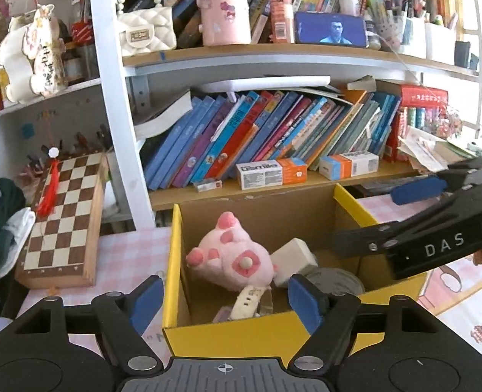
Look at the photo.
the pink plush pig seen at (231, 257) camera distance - 31.4 centimetres
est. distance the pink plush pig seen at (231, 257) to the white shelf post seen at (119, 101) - 33.2 centimetres
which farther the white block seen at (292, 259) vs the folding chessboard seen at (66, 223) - the folding chessboard
